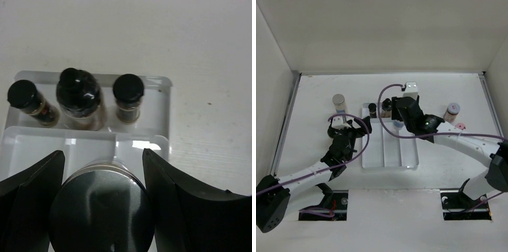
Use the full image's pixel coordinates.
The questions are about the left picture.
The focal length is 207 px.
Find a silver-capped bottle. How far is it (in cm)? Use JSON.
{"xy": [101, 210], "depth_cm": 9.5}
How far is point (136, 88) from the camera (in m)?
0.261
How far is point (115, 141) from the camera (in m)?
0.347
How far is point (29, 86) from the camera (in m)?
0.272
